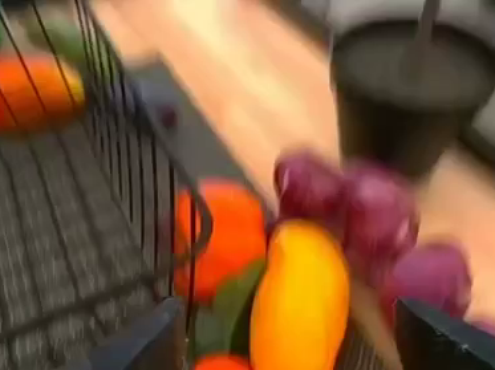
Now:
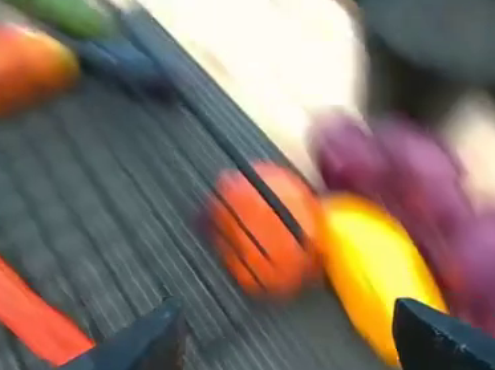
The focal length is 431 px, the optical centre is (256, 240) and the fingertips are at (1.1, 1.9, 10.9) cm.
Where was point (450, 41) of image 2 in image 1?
[419, 88]
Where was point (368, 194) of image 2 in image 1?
[319, 222]
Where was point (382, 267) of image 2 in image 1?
[318, 288]
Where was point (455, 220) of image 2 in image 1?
[397, 251]
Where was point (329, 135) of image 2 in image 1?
[288, 163]
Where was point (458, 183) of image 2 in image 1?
[410, 222]
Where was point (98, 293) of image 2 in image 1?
[54, 291]
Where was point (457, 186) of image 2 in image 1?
[407, 223]
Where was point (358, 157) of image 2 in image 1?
[313, 186]
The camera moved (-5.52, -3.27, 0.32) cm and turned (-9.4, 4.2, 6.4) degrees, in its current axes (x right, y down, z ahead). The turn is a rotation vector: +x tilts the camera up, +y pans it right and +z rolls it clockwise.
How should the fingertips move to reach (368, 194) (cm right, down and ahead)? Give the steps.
Same point in image 1: (319, 222)
Lens distortion: small
Corrected for the turn = (319, 222) rotated by (9.4, -4.2, -6.4) degrees = (282, 145)
Parallax in x = 282 - 368 = -86 px
Pixels from centre = 282 - 256 = 26 px
Depth = (focal length * move right - pixels from centre * move ahead) / parallax = (431 * (-5.52) - 26 * 0.32) / (-86) = (-2379.12 - 8.32) / (-86) = -2387.44 / (-86) = 27.8 cm
Right of the camera = (x - centre x) * depth / focal length = (368 - 256) * 27.8 / 431 = 7.2 cm
Down from the camera = (y - centre y) * depth / focal length = (194 - 240) * 27.8 / 431 = -3.0 cm
From the fingertips = (right, down, depth) - fingertips = (7.2, -3.0, 27.8) - (1.1, 1.9, 10.9) = (6.1, -4.9, 16.9) cm
Between the fingers? no
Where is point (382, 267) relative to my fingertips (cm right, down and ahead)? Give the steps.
Same point in image 1: (318, 288)
Lens distortion: small
Corrected for the turn = (318, 288) rotated by (9.4, -4.2, -6.4) degrees = (287, 212)
Parallax in x = 287 - 382 = -95 px
Pixels from centre = 287 - 256 = 31 px
Depth = (focal length * move right - pixels from centre * move ahead) / parallax = (431 * (-5.52) - 31 * 0.32) / (-95) = (-2379.12 - 9.92) / (-95) = -2389.04 / (-95) = 25.1 cm
Right of the camera = (x - centre x) * depth / focal length = (382 - 256) * 25.1 / 431 = 7.3 cm
Down from the camera = (y - centre y) * depth / focal length = (267 - 240) * 25.1 / 431 = 1.6 cm
From the fingertips = (right, down, depth) - fingertips = (7.3, 1.6, 25.1) - (1.1, 1.9, 10.9) = (6.2, -0.3, 14.2) cm
Between the fingers? no
